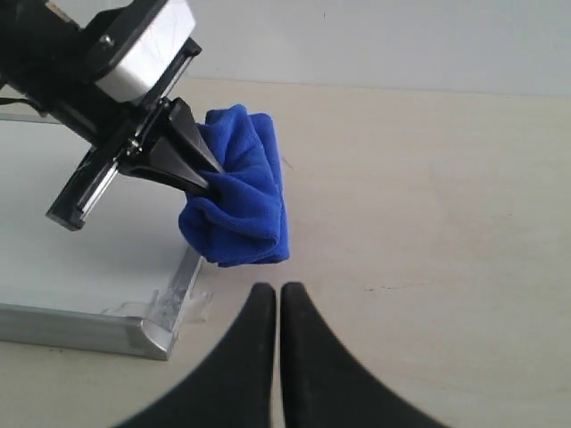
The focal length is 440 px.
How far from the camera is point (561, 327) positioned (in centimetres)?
31.4

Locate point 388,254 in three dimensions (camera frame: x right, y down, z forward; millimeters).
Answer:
(88, 50, 371)

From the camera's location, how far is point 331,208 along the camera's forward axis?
420mm

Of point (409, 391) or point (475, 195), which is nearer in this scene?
point (409, 391)

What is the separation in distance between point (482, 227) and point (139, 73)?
32.3cm

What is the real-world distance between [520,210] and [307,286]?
22.8cm

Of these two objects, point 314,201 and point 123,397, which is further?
point 314,201

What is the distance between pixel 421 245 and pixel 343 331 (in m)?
0.117

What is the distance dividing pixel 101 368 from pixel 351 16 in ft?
1.680

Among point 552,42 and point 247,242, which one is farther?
point 552,42

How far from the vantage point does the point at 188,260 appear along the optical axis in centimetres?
36.0

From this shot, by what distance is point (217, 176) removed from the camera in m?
0.297

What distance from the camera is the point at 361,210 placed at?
41.8cm

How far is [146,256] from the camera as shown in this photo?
36.6cm

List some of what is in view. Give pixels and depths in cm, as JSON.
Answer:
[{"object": "cloth", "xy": [242, 197], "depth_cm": 29.4}]

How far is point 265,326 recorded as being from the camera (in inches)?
3.57

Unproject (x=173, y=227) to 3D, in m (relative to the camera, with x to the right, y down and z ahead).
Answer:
(-0.099, 0.029, 0.395)

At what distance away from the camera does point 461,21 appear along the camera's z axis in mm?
582
